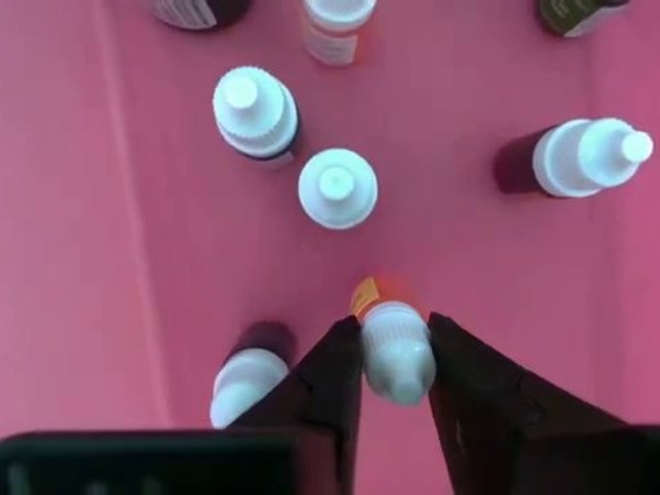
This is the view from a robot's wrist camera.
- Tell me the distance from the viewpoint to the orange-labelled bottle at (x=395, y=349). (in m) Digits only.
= 0.084
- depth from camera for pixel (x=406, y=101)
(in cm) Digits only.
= 13.2
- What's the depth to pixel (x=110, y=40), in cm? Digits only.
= 13.0
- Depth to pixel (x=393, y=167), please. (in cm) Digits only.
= 13.4
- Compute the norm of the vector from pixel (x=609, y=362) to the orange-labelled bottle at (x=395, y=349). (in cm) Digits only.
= 9.8
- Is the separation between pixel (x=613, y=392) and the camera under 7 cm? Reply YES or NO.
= NO
